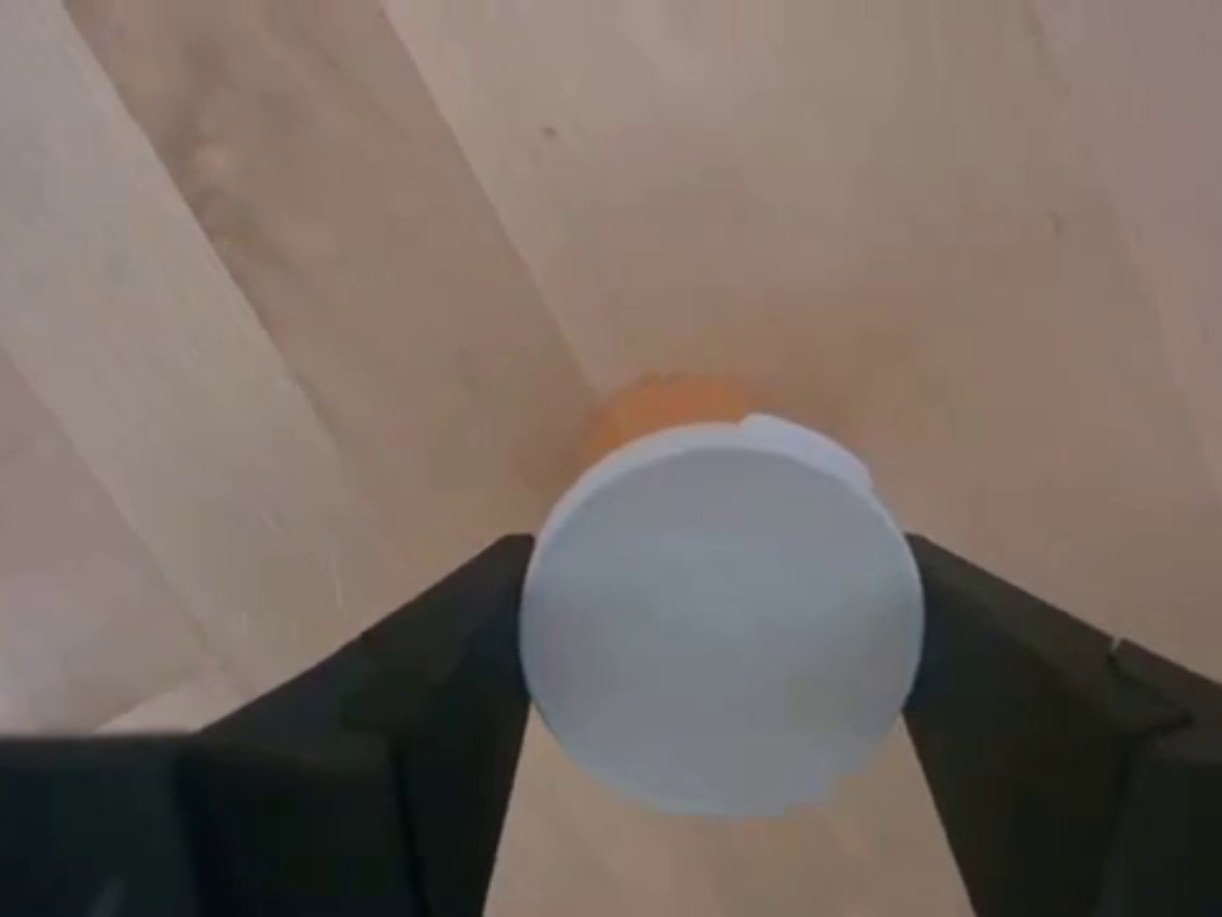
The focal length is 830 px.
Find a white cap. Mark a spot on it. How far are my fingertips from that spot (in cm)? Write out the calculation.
Where the fingertips would meet: pixel (703, 601), depth ≈ 10.9 cm
White cap: pixel (719, 615), depth ≈ 8.9 cm
Ahead = object depth − fingertip depth = 8.9 − 10.9 = -2.0 cm
Right of the fingertips ≈ 0.0 cm
Down from the fingertips ≈ -0.2 cm
Straight-line distance = √(ahead² + right² + down²) = √((-2.0)² + 0.0² + (-0.2)²) = 2.0 cm
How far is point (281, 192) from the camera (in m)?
0.144
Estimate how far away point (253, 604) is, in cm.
16.2
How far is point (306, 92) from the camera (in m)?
0.140
